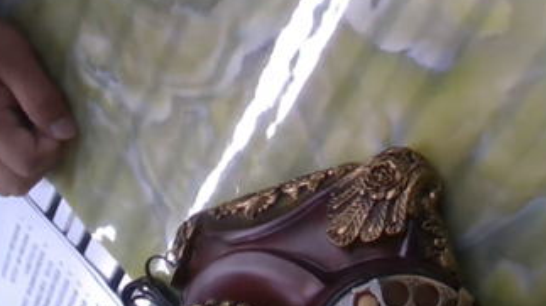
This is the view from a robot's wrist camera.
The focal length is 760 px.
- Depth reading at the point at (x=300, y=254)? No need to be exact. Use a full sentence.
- The z-distance from the camera to the point at (x=300, y=254) is 38 cm.
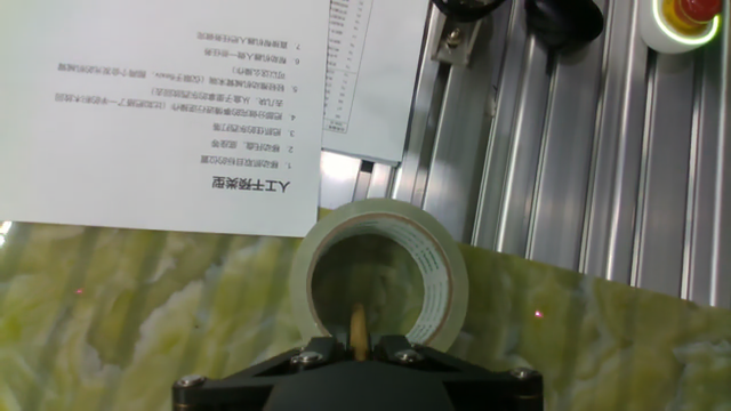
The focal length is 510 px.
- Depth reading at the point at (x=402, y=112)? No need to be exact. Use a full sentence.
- The z-distance from the camera to the point at (x=402, y=112) is 37 cm.
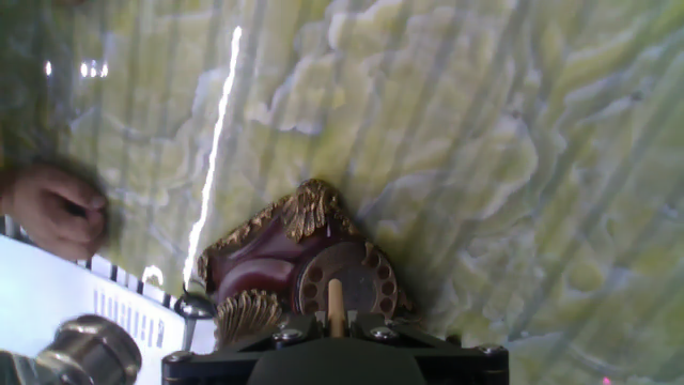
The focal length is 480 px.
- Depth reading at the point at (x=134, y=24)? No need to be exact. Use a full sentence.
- The z-distance from the camera to the point at (x=134, y=24) is 46 cm.
